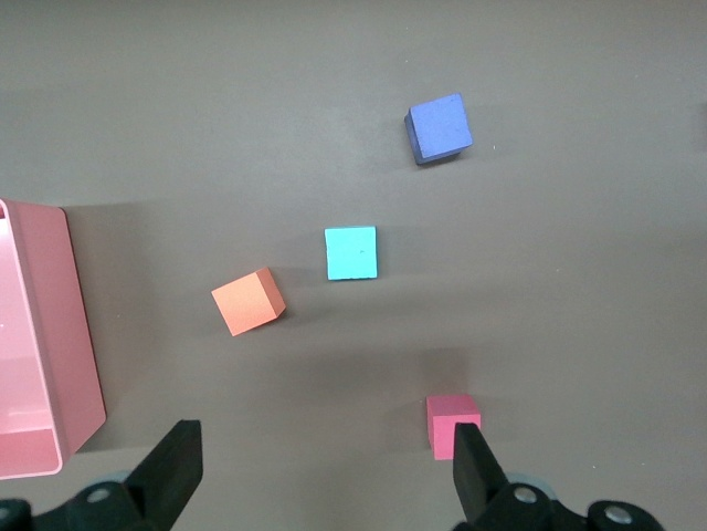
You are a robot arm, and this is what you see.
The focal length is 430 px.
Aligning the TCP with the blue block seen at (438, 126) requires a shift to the right.
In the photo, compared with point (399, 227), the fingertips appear lower.
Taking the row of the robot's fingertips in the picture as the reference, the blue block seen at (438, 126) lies above it.
